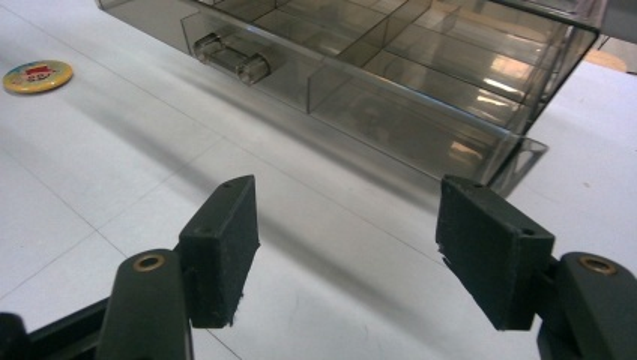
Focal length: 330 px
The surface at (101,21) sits 0.314 m from the camera.
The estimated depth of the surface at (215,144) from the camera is 0.217 m.
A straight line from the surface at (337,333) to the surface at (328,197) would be 0.076 m long.
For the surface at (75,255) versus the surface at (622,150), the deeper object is the surface at (622,150).
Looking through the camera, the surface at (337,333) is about 0.147 m away.
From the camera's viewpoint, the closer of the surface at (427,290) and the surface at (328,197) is the surface at (427,290).
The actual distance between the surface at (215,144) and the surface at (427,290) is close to 0.155 m.
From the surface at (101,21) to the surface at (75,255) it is 0.261 m.
